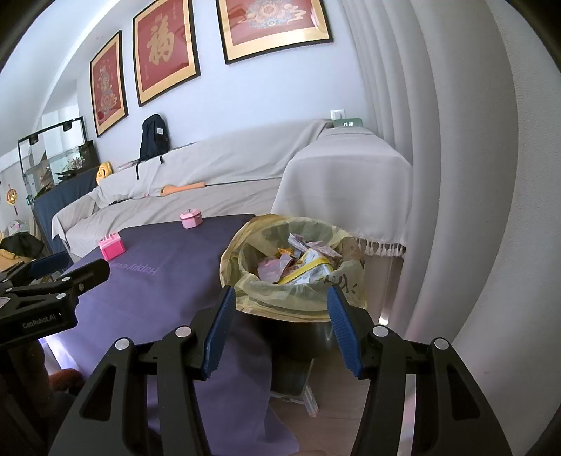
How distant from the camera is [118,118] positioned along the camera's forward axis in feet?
4.742

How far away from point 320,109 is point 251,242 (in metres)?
1.062

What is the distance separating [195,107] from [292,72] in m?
0.735

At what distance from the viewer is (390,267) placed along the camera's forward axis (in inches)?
21.14

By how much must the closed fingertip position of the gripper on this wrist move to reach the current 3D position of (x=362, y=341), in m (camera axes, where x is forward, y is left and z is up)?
(-0.054, -0.032, -0.006)

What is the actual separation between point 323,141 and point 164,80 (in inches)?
59.42

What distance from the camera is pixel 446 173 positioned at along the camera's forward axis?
0.206m

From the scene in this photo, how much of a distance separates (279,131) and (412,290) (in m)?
0.958

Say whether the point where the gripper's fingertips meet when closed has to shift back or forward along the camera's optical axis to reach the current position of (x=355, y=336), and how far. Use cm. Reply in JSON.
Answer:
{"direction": "back", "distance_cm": 5.2}

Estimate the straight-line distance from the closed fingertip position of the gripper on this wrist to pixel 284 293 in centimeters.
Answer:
18.7

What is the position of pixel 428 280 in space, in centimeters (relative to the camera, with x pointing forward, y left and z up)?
(28.4, -23.7, -7.1)

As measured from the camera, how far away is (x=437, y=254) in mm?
259

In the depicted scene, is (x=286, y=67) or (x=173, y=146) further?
(x=173, y=146)

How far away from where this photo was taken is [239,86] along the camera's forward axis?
45.42 inches

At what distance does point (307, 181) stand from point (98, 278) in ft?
1.440

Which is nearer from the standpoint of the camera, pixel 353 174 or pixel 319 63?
pixel 353 174

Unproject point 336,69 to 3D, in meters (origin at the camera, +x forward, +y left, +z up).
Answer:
(0.964, -0.321, 0.974)

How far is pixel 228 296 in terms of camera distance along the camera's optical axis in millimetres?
105

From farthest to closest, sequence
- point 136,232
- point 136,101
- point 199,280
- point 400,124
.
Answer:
point 136,101
point 136,232
point 400,124
point 199,280

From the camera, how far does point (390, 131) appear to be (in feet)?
1.745

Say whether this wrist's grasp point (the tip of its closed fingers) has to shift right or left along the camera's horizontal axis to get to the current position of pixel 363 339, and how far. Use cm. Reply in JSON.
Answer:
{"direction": "right", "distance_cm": 3.2}

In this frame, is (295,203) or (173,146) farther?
(173,146)

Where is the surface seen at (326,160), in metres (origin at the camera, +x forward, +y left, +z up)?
(0.448, -0.100, 0.165)

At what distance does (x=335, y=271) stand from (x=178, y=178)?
1.328 meters

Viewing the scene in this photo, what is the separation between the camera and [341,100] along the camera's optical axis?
41.60 inches

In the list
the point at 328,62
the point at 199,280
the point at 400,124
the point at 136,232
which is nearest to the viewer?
the point at 199,280

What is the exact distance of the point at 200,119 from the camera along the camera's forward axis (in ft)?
4.344
